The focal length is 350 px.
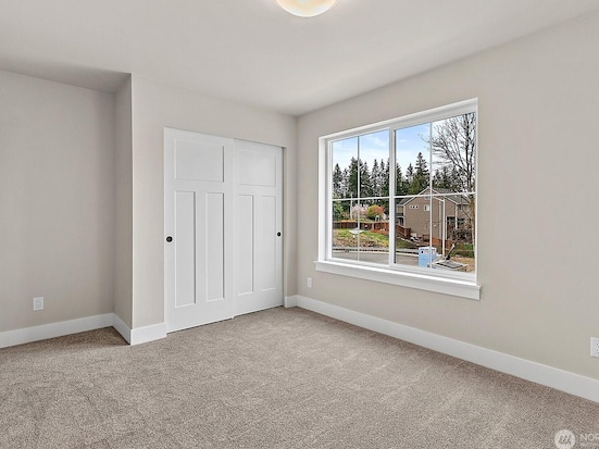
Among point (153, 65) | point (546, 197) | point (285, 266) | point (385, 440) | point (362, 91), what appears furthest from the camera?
point (285, 266)

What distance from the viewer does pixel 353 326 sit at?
3.74 m

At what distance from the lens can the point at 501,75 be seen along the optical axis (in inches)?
103

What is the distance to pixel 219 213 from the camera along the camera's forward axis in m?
3.93

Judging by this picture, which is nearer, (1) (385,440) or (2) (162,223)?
(1) (385,440)

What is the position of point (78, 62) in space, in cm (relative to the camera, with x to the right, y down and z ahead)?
(-186, -137, 301)

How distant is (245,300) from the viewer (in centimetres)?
424

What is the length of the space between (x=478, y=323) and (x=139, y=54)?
3466 mm

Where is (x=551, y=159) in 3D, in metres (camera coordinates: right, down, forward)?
(1.73, -0.45, 2.38)

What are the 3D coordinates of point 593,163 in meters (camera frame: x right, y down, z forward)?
(1.87, -0.39, 2.20)

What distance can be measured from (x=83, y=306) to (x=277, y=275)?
7.05 feet

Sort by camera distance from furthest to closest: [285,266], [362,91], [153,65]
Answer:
[285,266] → [362,91] → [153,65]

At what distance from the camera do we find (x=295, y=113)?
175 inches

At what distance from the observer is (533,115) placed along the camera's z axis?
2462 mm

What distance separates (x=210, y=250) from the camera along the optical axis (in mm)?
3875

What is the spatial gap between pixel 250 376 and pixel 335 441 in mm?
933

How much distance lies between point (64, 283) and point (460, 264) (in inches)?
150

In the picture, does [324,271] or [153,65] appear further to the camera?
[324,271]

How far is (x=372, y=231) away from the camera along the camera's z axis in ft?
12.6

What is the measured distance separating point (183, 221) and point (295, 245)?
5.01 ft

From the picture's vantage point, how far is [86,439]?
1887mm

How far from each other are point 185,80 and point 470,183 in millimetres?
2774

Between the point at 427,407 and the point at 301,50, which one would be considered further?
the point at 301,50
